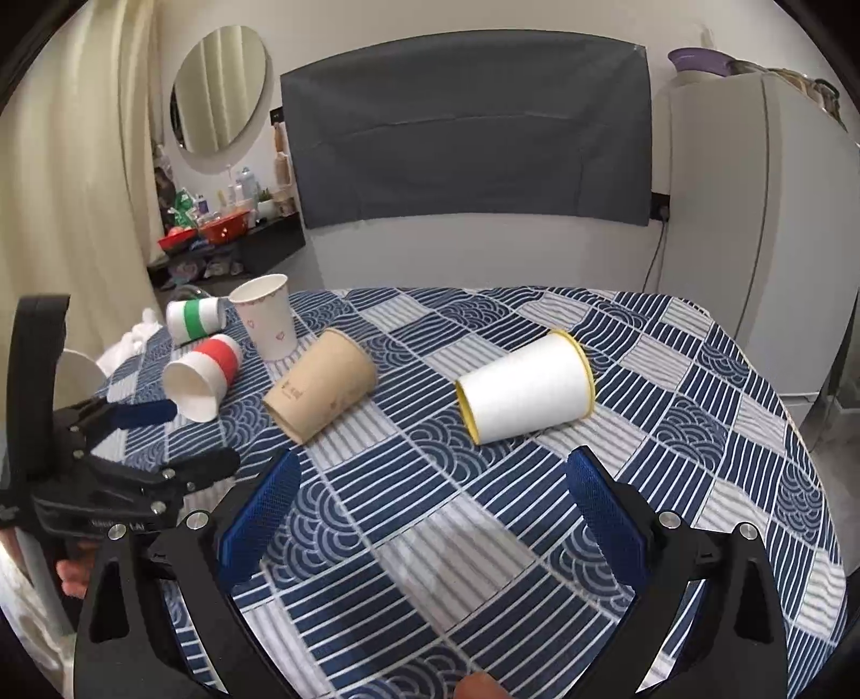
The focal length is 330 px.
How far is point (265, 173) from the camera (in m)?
0.951
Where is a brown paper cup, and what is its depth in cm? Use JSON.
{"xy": [336, 372], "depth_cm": 25.6}
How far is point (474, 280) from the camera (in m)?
1.051
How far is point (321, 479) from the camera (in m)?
0.230
